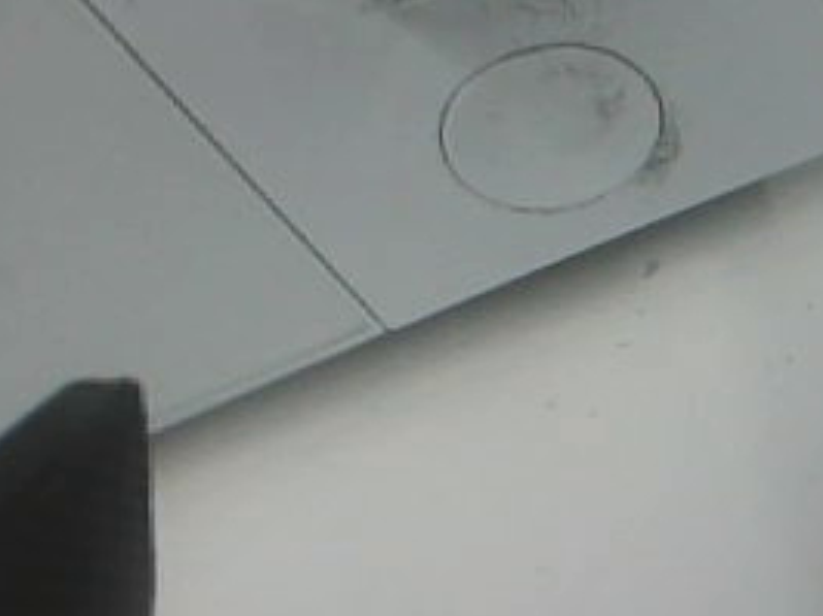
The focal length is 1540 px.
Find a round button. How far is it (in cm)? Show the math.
Location: (549, 128)
Edges: (443, 128), (660, 128)
Apparent span = 660 − 443 = 217 px
Real span ≈ 3.4 cm
Distance from the camera = focal length × real span ÷ apparent span = 1540 × 3.4 ÷ 217 = 24.1 cm
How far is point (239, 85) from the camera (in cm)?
22.9
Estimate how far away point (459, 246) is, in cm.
25.7
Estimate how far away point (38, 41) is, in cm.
22.0
